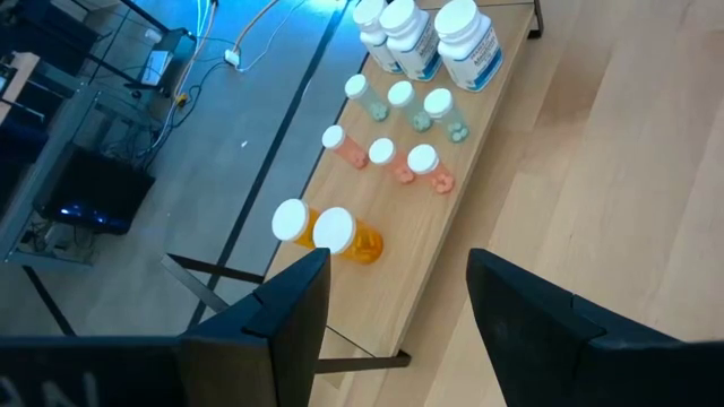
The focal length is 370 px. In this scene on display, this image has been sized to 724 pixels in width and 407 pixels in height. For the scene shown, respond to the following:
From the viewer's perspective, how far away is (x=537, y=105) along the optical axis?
39.7 cm

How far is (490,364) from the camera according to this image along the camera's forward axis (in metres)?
0.338

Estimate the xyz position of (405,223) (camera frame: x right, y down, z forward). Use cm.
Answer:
(4.2, 1.7, 38.3)

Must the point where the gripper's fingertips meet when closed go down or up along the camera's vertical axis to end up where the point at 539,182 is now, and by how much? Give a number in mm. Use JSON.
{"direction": "up", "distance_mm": 44}

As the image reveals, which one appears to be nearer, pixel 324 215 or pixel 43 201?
pixel 324 215

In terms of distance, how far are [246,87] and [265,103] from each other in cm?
28.1

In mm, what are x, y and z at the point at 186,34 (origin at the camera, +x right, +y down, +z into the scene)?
(-1425, -1375, 2883)

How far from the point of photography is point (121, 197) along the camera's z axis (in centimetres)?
245.0

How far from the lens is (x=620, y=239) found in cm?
31.8

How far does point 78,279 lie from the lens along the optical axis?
8.566 ft

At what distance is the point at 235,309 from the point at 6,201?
3145mm

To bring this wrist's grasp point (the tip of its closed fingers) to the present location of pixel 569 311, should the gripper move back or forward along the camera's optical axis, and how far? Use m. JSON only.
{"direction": "back", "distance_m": 0.042}

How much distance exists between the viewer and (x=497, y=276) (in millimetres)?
86

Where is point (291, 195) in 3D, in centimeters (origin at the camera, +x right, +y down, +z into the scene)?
(-36.5, -6.1, 181.0)

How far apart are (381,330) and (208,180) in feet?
6.882

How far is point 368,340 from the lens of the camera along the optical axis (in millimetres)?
361

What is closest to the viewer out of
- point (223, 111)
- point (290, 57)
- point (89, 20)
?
point (290, 57)

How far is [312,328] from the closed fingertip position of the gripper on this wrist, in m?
0.034

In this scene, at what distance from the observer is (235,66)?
8.193 ft

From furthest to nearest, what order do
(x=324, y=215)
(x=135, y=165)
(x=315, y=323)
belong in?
(x=135, y=165)
(x=324, y=215)
(x=315, y=323)

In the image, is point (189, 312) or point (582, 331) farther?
point (189, 312)

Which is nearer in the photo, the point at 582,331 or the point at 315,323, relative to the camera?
the point at 582,331

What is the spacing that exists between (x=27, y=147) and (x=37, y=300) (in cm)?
129.3

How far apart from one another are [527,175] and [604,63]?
0.141 meters

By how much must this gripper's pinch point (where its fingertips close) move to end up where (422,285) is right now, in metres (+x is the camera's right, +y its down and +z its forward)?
(0.045, 0.057, 0.246)

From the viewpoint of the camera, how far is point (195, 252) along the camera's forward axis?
2029 mm

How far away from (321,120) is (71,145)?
1729 mm
